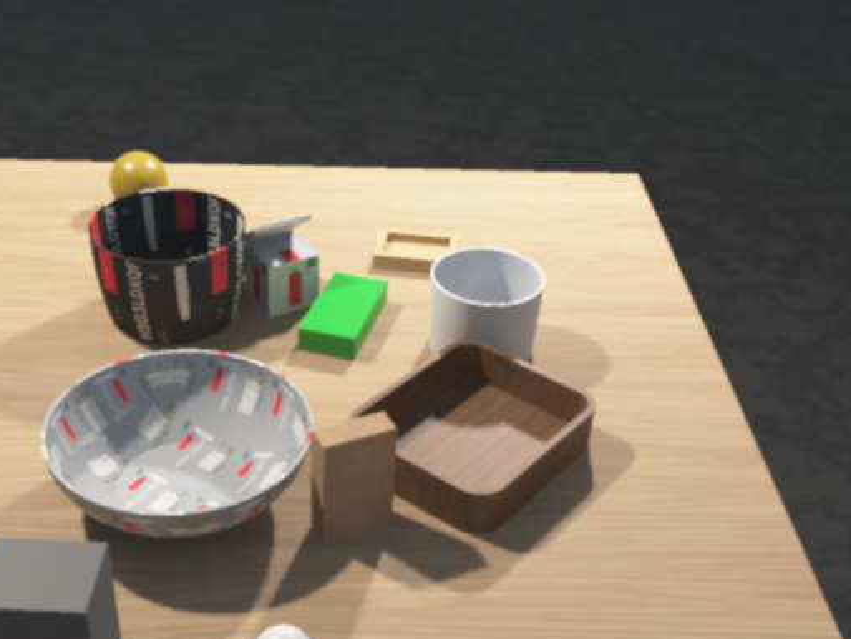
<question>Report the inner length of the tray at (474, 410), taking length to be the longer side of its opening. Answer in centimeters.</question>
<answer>14.4 cm</answer>
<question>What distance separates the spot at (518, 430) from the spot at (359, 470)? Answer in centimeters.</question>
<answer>17.3 cm</answer>
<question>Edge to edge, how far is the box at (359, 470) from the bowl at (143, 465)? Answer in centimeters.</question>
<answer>0.7 cm</answer>
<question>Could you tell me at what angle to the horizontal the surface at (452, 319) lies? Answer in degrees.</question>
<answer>89°</answer>
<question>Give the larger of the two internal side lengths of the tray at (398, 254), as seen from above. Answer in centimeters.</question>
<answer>6.1 cm</answer>
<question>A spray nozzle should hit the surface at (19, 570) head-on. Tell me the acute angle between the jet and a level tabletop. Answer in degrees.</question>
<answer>90°</answer>
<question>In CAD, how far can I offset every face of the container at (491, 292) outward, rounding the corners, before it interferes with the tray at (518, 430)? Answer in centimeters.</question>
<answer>0.7 cm</answer>
